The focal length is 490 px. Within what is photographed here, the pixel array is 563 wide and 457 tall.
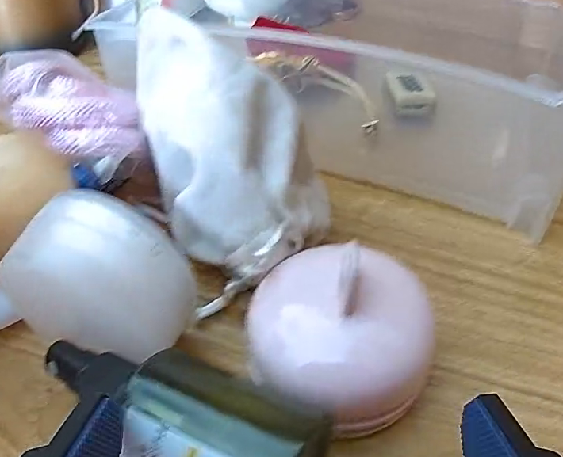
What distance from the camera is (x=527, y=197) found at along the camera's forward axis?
20.4cm

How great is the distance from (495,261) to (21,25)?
1.274 feet

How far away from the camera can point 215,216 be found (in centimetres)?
15.6

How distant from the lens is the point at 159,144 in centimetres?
16.4

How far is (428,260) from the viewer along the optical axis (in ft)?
0.682

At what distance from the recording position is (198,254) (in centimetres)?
16.5

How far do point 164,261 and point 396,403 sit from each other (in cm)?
8.1

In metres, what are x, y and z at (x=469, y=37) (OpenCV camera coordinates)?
(0.130, -0.137, 0.309)

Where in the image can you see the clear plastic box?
(455, 160)

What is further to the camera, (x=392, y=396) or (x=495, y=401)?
(x=392, y=396)

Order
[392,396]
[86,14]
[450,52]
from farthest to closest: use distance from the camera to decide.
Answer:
[86,14], [450,52], [392,396]

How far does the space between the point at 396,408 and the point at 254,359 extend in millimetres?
46

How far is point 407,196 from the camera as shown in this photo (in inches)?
9.43

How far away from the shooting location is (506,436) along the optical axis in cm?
8.5

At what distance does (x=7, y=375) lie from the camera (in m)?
0.167

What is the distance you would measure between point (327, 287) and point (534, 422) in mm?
91

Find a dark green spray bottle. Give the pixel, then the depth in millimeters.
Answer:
[216, 445], 111 millimeters

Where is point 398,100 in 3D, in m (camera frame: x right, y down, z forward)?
(0.050, -0.056, 0.203)

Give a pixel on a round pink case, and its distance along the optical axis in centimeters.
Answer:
(343,333), 13.5 centimeters

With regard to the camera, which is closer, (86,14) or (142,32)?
(142,32)
